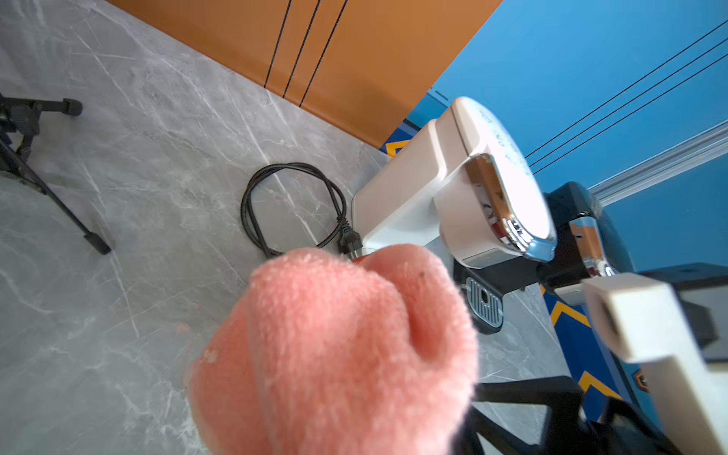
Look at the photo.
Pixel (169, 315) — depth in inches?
10.0
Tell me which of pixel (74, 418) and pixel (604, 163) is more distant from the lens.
pixel (604, 163)
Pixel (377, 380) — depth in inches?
2.0
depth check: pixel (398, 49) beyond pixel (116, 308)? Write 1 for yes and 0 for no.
1
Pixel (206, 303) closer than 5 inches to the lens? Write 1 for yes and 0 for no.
0
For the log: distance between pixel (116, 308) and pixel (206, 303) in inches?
2.8
